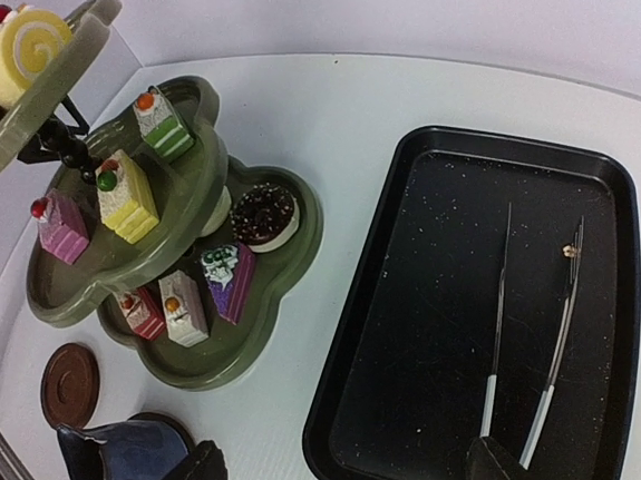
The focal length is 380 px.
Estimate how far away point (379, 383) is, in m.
0.295
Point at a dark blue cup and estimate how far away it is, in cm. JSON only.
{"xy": [117, 461], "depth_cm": 22.3}
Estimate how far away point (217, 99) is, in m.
0.281
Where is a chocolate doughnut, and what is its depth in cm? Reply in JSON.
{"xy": [264, 215], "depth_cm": 35.0}
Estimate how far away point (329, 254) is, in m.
0.357
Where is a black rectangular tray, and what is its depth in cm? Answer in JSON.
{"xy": [368, 369], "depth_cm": 30.2}
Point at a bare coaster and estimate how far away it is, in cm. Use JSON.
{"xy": [70, 384], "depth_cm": 35.4}
